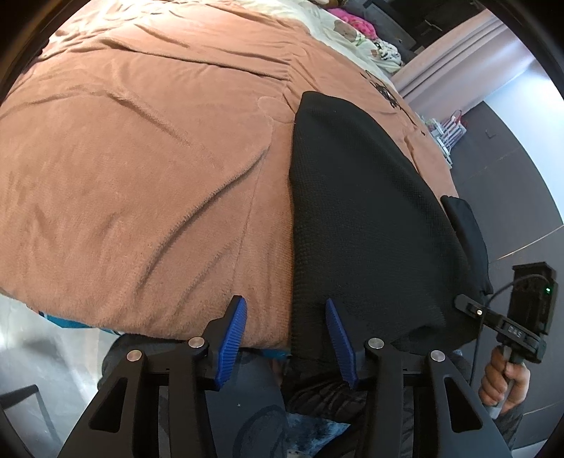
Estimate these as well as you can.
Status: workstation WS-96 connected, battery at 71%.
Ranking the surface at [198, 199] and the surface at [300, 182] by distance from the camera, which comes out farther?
surface at [300, 182]
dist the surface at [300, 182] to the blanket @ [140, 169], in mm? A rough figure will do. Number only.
117
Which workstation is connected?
WS-96
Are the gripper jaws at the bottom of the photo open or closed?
Open
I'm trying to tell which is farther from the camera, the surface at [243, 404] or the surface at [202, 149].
surface at [202, 149]
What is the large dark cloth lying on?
The dark cloth is lying on the bed, with part of it hanging over the edge.
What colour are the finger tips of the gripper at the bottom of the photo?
The finger tips are dark blue.
